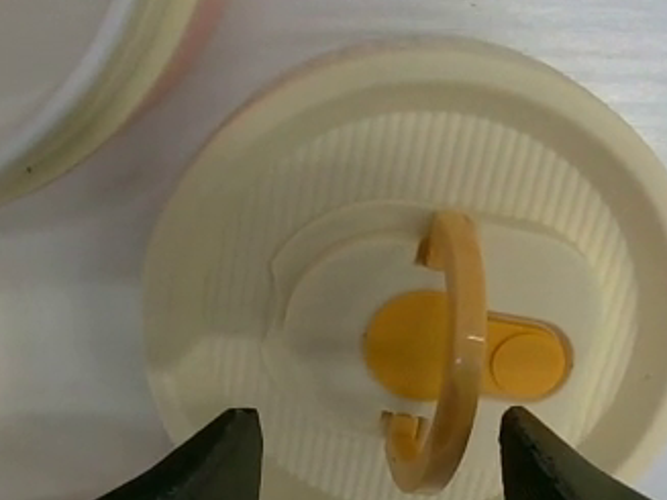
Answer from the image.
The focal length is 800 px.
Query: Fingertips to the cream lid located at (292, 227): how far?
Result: About 1.7in.
